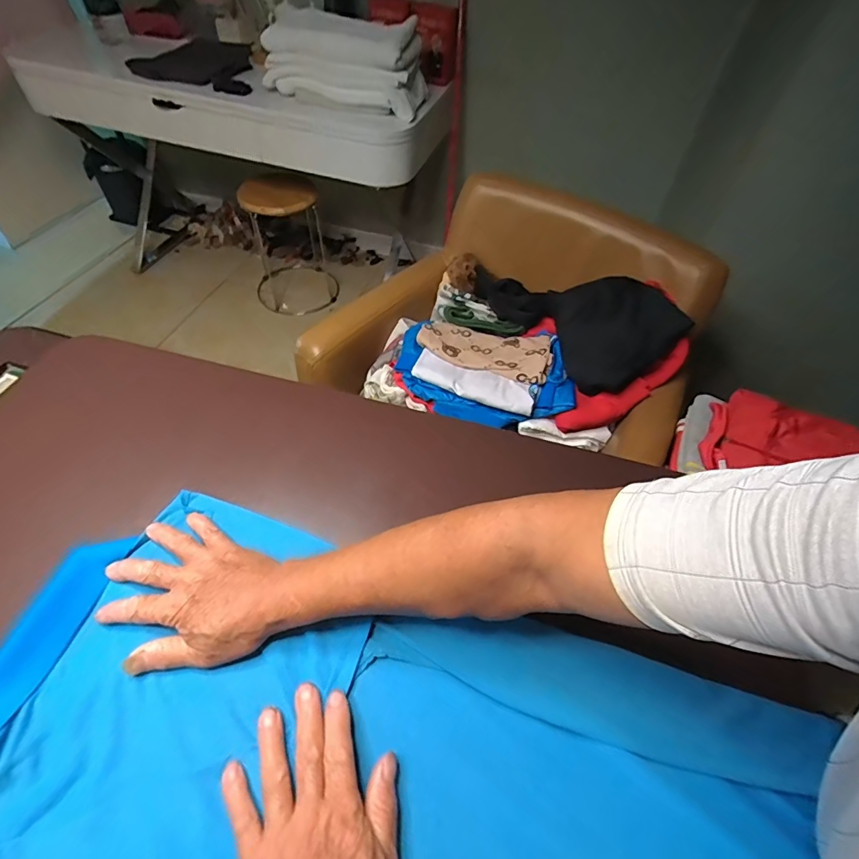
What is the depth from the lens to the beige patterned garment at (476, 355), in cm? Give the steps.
Opposite edges: (418, 343), (552, 361)
Real size parallel to the image plane ≈ 26.2 cm
Size in the image = √((552 - 418)² + (361 - 343)²) = 135 px
Focal length ≈ 450 px
Distance = focal length × real size / size in the image = 450 × 26.2 / 135 = 87.3 cm
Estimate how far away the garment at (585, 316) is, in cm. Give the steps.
Opposite edges: (479, 266), (619, 392)
Real size parallel to the image plane ≈ 36.5 cm
Size in the image = √((619 - 479)² + (392 - 266)²) = 188 px
Distance = focal length × real size / size in the image = 450 × 36.5 / 188 = 87.4 cm
